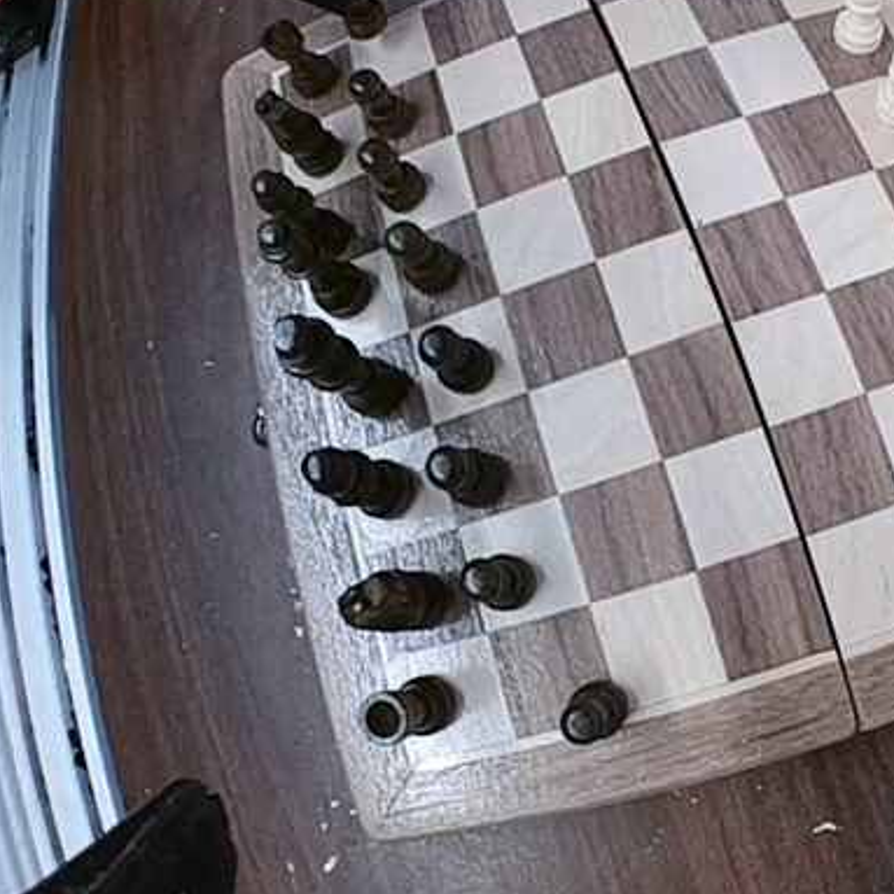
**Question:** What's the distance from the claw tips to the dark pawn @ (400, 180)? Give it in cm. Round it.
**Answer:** 20 centimetres away.

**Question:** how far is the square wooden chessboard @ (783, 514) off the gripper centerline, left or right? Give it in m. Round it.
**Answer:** 0.06 metres right, approximately.

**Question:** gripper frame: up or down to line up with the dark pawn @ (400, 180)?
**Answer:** Move the gripper up.

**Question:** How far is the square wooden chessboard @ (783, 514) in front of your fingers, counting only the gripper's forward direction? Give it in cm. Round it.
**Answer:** It's 11 centimetres.

